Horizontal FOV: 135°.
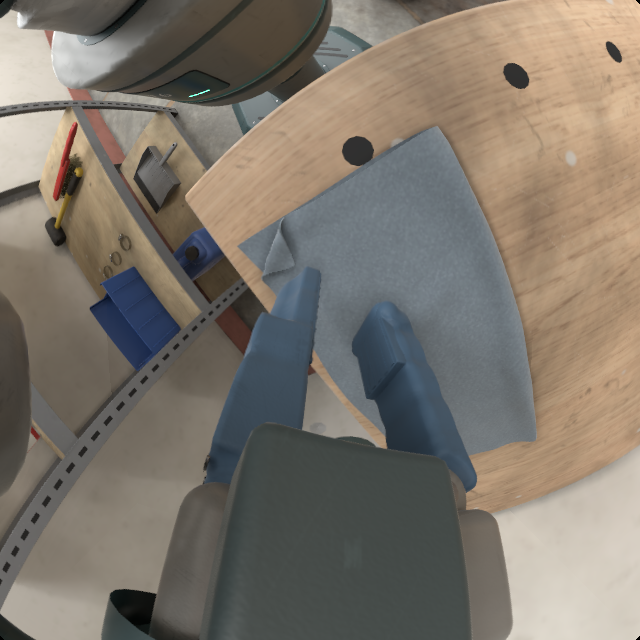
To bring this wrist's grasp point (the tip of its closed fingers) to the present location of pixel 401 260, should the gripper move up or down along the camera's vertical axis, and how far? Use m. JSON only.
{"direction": "up", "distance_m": 0.024}

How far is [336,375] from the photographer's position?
0.22 m

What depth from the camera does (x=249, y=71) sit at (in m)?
0.24

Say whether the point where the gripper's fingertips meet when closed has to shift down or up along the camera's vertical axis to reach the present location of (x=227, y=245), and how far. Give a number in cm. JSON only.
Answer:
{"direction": "up", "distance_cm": 4.1}

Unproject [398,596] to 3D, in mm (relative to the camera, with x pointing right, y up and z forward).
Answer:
(8, -30, 17)

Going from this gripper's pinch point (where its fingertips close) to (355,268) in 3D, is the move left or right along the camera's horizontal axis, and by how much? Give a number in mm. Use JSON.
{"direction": "right", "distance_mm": 27}

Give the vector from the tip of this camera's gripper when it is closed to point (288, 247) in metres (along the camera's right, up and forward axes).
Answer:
(-0.016, 0.034, 0.021)

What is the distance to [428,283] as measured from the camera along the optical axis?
0.17 m

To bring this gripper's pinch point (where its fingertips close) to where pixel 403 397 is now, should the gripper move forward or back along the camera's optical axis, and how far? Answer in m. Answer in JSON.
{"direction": "back", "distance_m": 0.045}

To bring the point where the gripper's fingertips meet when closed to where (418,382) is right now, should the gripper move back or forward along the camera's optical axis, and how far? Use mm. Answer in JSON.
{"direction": "back", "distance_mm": 49}

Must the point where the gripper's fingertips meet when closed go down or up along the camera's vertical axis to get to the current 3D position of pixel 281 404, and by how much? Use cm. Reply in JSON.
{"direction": "down", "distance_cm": 3.5}

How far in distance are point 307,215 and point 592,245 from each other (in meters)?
0.21

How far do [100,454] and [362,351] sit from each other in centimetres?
87.3

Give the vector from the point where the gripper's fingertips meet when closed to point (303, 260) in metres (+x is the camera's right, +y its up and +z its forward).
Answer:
(-0.007, 0.026, 0.026)

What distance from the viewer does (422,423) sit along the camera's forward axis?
88 millimetres

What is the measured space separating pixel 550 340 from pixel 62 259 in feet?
3.99

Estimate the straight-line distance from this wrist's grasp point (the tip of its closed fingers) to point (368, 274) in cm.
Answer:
4.5

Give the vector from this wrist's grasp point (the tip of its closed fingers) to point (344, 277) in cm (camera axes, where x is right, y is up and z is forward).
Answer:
(2.0, 1.5, 2.7)

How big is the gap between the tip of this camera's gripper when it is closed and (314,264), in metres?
0.04

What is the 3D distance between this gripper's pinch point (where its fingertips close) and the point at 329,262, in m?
0.04
